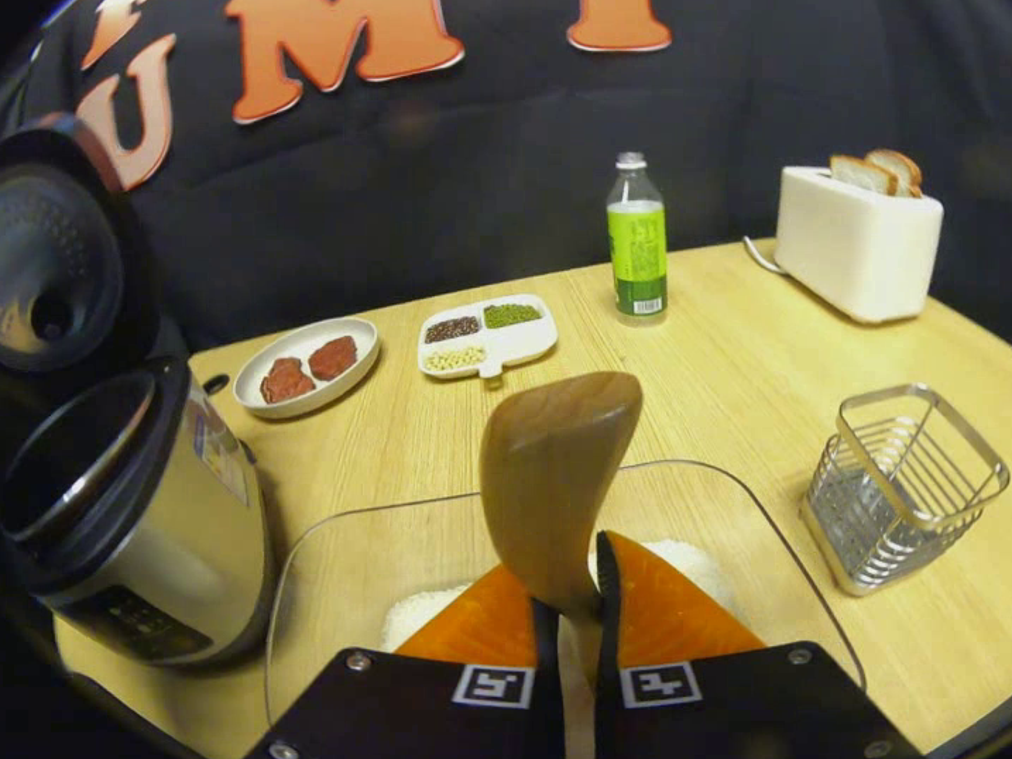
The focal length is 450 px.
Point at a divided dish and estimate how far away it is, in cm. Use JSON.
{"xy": [487, 337], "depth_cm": 50.3}
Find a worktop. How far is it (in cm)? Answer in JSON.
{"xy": [740, 366], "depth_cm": 40.9}
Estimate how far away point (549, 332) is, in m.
0.498
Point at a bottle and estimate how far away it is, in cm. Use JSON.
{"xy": [637, 239], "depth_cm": 44.2}
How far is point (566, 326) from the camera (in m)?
0.528
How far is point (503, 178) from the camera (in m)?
0.620
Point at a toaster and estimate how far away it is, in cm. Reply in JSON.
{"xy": [856, 239], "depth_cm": 39.7}
